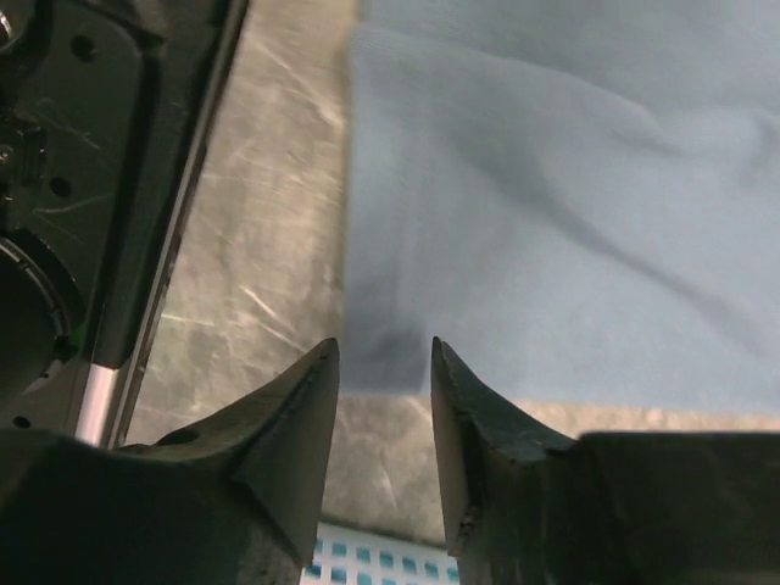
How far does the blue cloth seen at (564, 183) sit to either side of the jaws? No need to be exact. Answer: Right by 2 in.
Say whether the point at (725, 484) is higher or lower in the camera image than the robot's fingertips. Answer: Lower.
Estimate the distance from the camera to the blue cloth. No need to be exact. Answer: 6 in.
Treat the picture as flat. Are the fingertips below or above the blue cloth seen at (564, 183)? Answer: Below.
